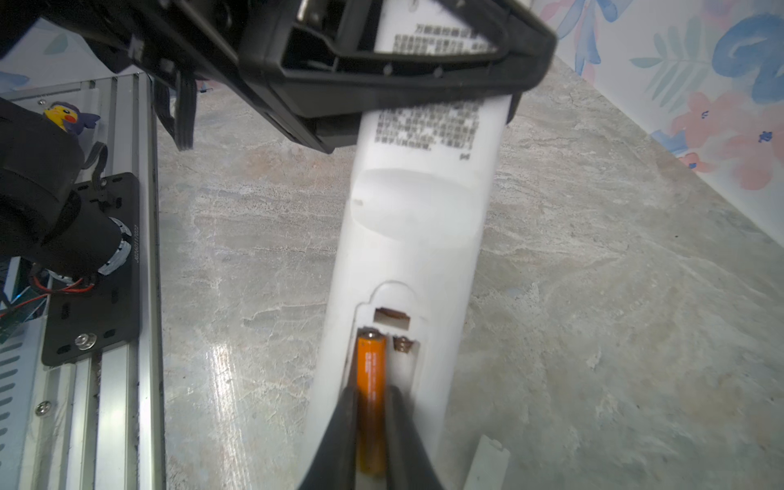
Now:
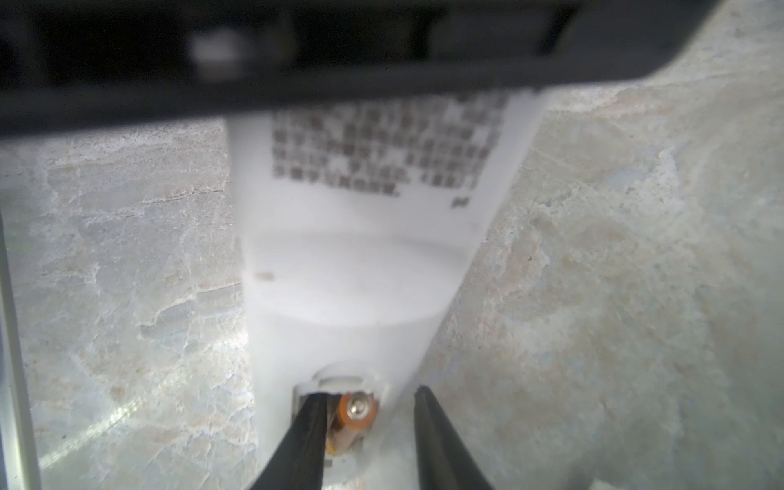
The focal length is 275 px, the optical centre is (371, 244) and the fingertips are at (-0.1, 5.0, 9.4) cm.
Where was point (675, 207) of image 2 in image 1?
[536, 311]
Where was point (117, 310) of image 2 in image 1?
[229, 307]
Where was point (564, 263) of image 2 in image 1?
[482, 328]
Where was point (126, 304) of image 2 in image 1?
[236, 304]
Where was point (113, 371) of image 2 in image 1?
[222, 343]
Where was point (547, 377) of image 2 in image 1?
[468, 385]
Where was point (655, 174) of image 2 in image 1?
[529, 293]
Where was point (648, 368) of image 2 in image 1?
[516, 388]
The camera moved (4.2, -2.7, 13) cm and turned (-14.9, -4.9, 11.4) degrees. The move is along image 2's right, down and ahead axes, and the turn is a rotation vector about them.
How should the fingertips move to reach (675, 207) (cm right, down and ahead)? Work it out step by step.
Same point in image 1: (536, 311)
Lens distortion: small
Without the rotation = (536, 311) rotated by (14.9, 4.9, -11.4) degrees = (571, 203)
Disparity in x = 571 - 675 = -104 px
Pixels from centre = 571 - 371 = 200 px
Depth = (focal length * move right - pixels from centre * move ahead) / disparity = (275 * 4.2 - 200 * 13) / (-104) = (1155 - 2600) / (-104) = -1445 / (-104) = 13.9 cm
Right of the camera = (x - centre x) * depth / focal length = (675 - 371) * 13.9 / 275 = 15.4 cm
Down from the camera = (y - centre y) * depth / focal length = (207 - 244) * 13.9 / 275 = -1.9 cm
From the fingertips = (right, down, depth) - fingertips = (15.4, -1.9, 13.9) - (-0.1, 5.0, 9.4) = (15.5, -6.9, 4.5) cm
Would the fingertips close on that exact spot? no
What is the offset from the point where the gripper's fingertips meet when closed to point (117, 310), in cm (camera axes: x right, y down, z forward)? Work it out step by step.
Same point in image 1: (229, 307)
Lens distortion: small
Without the rotation = (229, 307) rotated by (14.9, 4.9, -11.4) degrees = (269, 256)
Disparity in x = 269 - 117 = 152 px
Pixels from centre = 269 - 371 = -102 px
Depth = (focal length * move right - pixels from centre * move ahead) / disparity = (275 * 4.2 - (-102) * 13) / 152 = (1155 - (-1326)) / 152 = 2481 / 152 = 16.3 cm
Right of the camera: about -15.0 cm
Down from the camera: about 3.7 cm
From the fingertips = (right, down, depth) - fingertips = (-15.0, 3.7, 16.3) - (-0.1, 5.0, 9.4) = (-14.9, -1.3, 6.9) cm
Would the fingertips close on that exact spot? no
